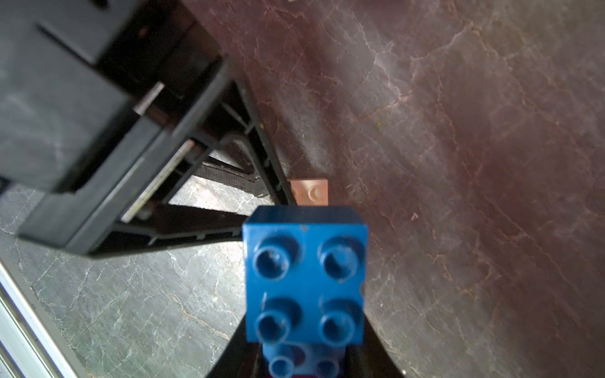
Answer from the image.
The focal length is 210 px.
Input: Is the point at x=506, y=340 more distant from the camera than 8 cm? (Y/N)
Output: Y
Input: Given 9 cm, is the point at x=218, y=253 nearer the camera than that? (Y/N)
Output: N
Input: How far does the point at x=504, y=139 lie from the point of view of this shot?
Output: about 14.6 cm
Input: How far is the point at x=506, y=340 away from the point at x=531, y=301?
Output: about 3.3 cm
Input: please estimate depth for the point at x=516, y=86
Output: about 14.3 cm
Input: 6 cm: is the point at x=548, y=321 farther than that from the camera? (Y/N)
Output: Y
